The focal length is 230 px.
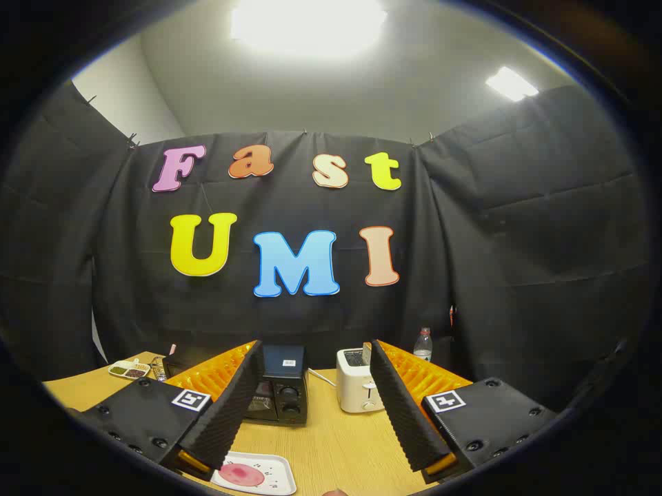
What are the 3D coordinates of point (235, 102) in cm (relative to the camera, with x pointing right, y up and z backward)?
(-118.4, 214.6, -210.7)

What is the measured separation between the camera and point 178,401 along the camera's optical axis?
0.162 ft

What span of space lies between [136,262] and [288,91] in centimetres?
256.0

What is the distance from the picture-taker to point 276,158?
1.103 metres

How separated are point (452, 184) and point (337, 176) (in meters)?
0.592

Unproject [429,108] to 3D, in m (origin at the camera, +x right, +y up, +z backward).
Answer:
(1.221, 1.974, -2.054)

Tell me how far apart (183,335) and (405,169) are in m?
1.509

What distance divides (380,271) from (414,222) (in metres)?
0.334

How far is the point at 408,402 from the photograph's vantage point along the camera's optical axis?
0.220ft

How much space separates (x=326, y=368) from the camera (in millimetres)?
822

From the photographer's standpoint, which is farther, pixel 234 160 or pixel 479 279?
pixel 234 160

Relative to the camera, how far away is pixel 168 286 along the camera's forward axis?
820mm

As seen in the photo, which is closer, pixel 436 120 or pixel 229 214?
pixel 229 214

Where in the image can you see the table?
(352,448)

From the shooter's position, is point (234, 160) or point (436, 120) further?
point (436, 120)

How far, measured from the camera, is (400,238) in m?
1.047

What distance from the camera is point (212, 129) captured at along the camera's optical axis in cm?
245.3

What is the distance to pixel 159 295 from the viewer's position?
0.798 meters
